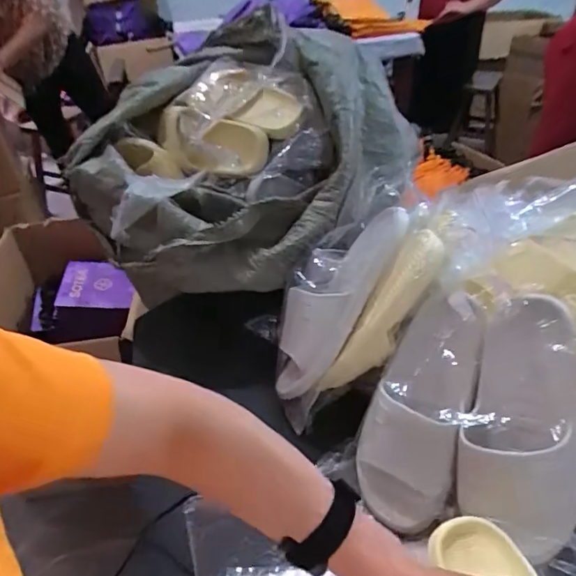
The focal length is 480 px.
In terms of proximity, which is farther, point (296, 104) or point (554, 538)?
point (296, 104)

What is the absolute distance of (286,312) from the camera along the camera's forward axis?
629 mm

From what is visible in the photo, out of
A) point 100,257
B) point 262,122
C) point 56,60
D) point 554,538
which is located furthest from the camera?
point 56,60

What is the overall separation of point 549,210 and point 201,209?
0.45 metres

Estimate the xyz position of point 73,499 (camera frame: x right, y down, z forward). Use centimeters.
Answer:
(-22.7, 22.4, 50.7)

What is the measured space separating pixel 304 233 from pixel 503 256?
0.25 m

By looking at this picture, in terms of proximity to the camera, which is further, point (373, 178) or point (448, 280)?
point (373, 178)

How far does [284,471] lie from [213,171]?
21.54 inches

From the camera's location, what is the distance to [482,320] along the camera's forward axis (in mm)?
490

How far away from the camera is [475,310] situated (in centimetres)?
50.0

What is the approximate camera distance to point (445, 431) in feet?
1.56

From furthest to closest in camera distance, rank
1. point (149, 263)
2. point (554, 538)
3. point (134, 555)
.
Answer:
point (149, 263) > point (134, 555) > point (554, 538)

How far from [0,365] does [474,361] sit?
42.0cm

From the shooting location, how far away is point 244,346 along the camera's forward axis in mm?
752

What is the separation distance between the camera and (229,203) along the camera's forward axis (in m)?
0.74

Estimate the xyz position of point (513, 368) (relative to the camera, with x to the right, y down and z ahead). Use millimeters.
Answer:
(219, 78, 465)

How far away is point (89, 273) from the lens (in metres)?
1.52

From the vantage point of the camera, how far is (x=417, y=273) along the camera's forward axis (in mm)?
528

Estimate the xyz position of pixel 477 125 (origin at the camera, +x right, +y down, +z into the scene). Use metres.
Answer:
(0.983, -0.846, 2.483)

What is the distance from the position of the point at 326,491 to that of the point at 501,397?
0.693 feet

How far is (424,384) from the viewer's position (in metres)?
0.51

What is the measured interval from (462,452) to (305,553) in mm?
202

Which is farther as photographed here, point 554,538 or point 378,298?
point 378,298
